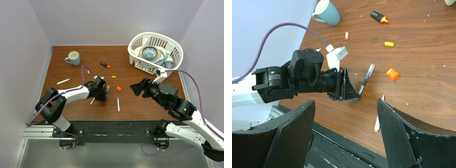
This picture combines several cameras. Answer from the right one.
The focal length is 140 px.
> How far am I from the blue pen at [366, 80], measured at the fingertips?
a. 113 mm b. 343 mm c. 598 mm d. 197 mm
b. 343 mm
